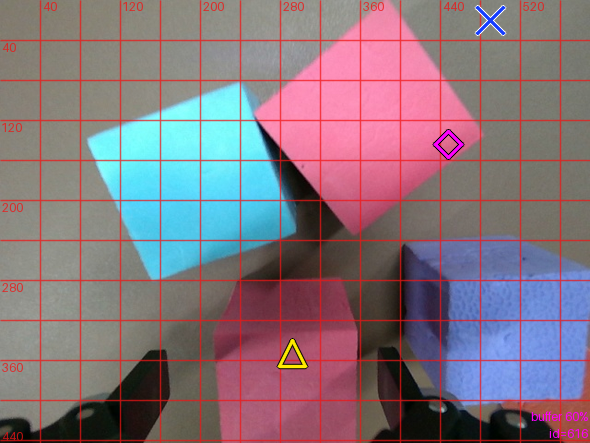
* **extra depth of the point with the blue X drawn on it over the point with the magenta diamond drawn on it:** 4.5 cm
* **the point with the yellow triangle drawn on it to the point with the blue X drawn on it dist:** 17.9 cm
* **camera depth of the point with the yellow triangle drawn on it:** 14.1 cm
